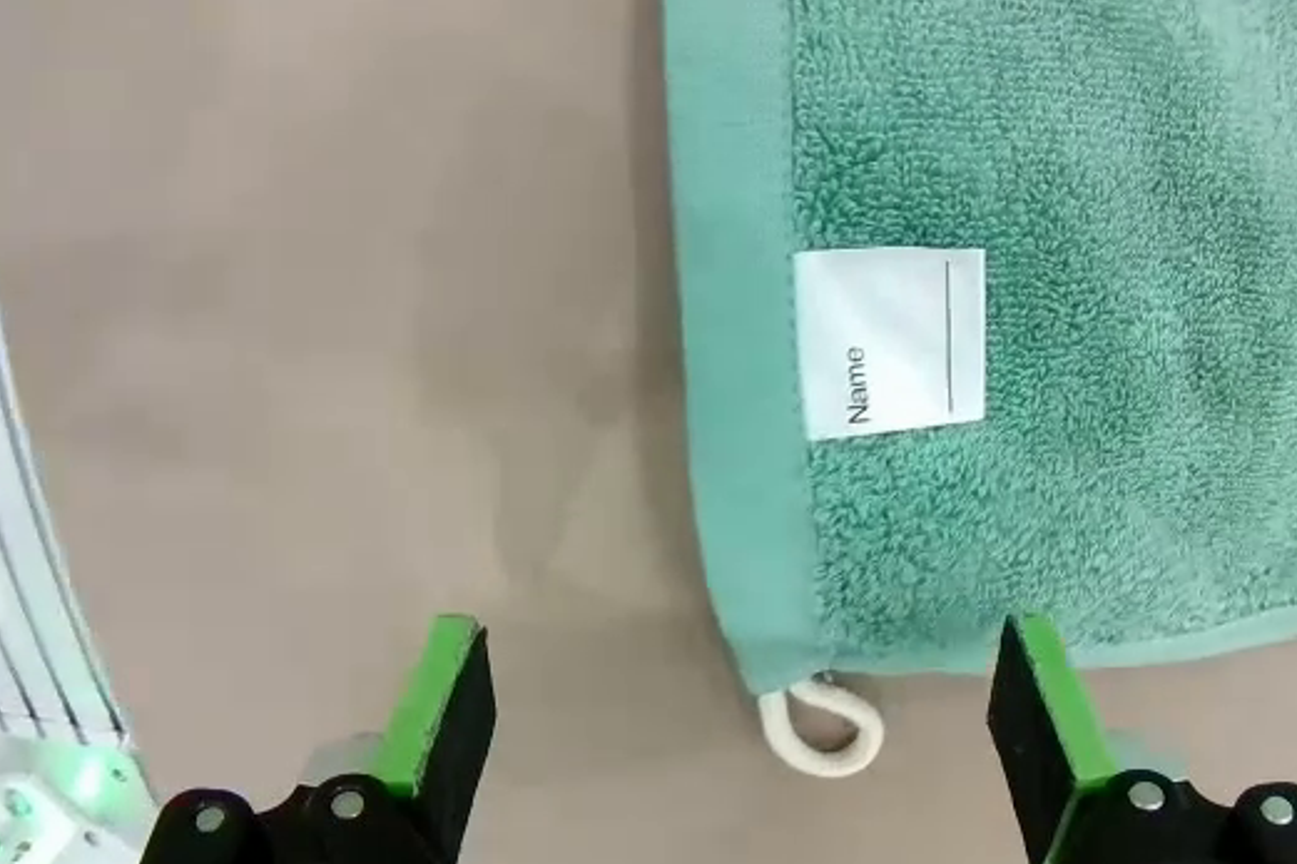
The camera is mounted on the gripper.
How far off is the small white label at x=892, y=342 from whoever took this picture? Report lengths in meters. 0.149
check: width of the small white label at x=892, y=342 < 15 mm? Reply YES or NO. NO
